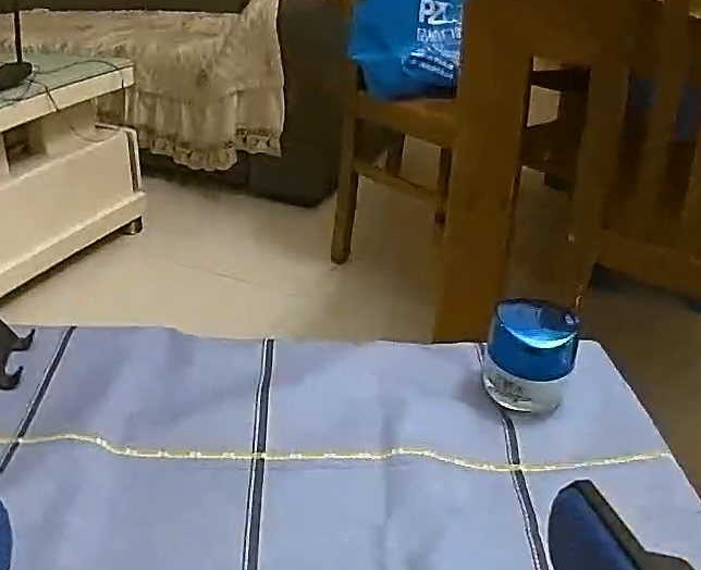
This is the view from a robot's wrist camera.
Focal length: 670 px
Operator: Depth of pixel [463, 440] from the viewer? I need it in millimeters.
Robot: Maybe 426 mm.
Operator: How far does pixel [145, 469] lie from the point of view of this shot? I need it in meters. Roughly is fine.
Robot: Roughly 0.39 m.
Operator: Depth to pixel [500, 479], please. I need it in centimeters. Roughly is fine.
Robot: It's roughly 40 cm from the lens.
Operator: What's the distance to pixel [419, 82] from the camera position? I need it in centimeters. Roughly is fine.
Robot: 128 cm from the camera.
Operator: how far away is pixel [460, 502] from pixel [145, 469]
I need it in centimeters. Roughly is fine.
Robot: Roughly 19 cm.
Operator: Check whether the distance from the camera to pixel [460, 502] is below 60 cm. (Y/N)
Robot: Y
